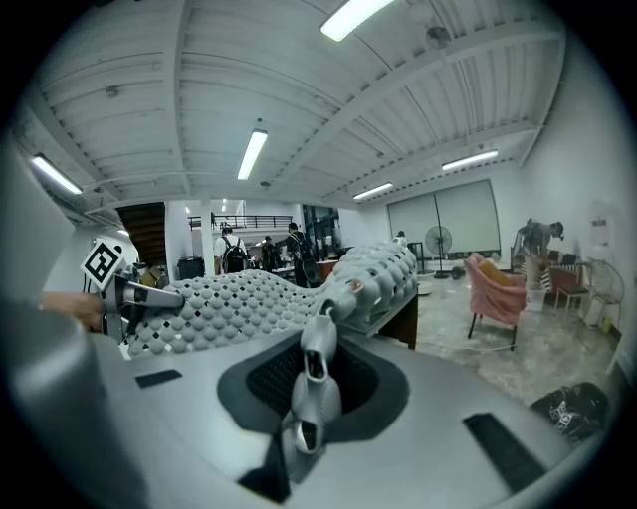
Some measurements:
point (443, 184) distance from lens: 3.52 metres
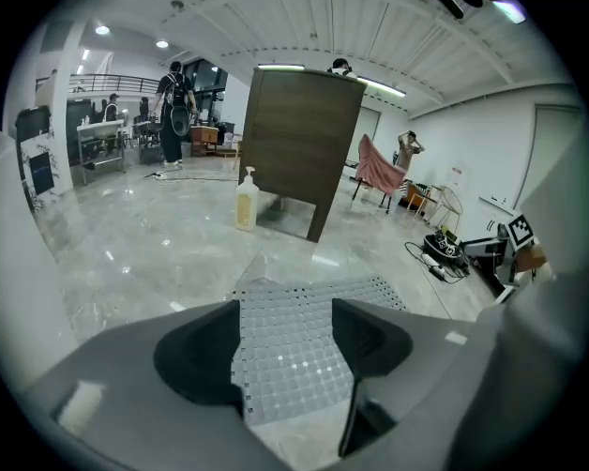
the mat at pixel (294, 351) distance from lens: 0.30 metres
